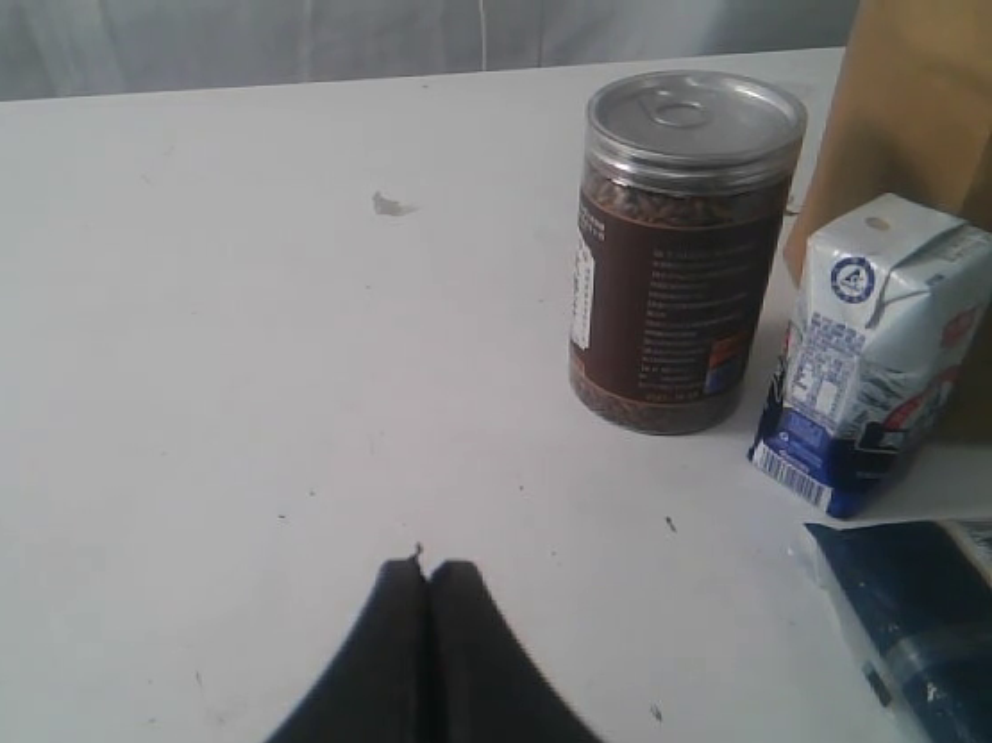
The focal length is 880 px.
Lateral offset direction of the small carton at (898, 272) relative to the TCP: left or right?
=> Horizontally, the small carton at (898, 272) is offset from the gripper to the right.
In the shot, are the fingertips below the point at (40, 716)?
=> No.
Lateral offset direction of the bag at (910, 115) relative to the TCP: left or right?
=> Horizontally, the bag at (910, 115) is offset from the gripper to the right.
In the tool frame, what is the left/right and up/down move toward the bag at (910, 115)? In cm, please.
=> In the gripper frame, pointing the fingers straight at the bag at (910, 115) calls for a shift of 16.3 cm right and 5.3 cm up.
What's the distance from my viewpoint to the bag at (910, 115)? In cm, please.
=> Measured from the camera, the bag at (910, 115) is 29.7 cm away.
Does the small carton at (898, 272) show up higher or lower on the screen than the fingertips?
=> The small carton at (898, 272) is higher in the shot.
